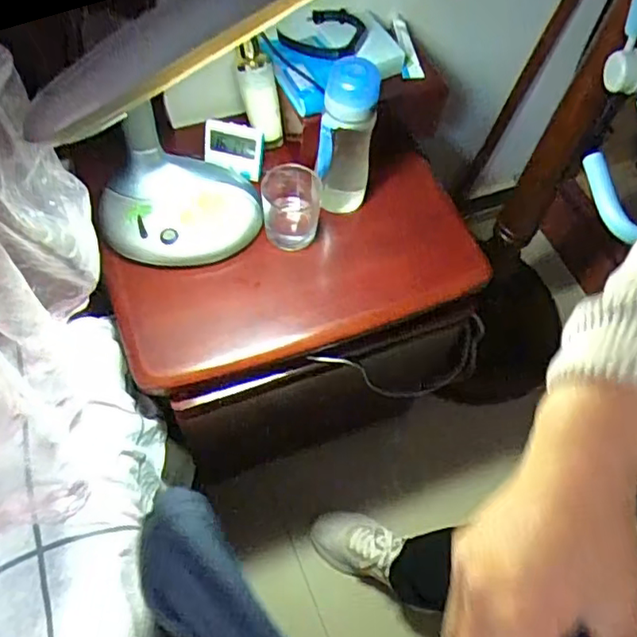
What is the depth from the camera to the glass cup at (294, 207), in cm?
78.4
